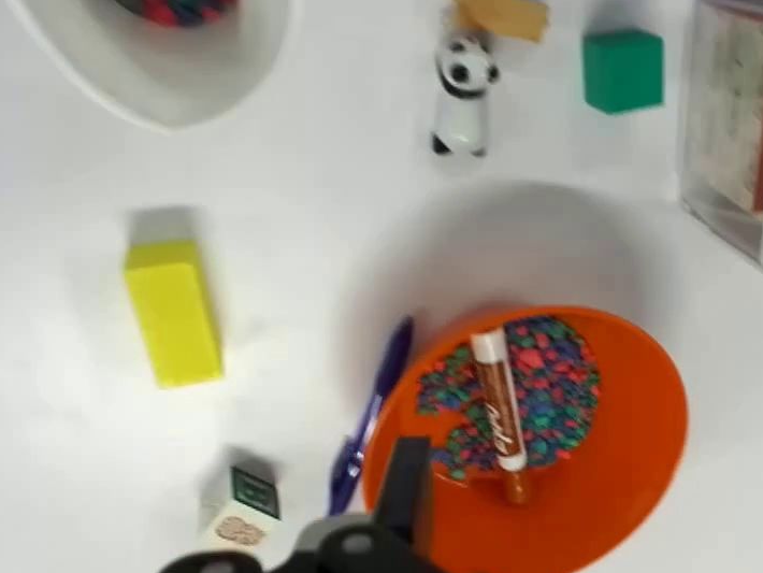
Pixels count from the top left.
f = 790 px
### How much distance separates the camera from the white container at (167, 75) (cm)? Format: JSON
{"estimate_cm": 27.0}

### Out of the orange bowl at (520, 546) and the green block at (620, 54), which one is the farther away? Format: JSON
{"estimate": "orange bowl"}

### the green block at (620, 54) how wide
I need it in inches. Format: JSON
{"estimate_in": 1.5}

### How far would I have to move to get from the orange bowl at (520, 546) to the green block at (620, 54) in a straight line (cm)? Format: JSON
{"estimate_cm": 27.9}

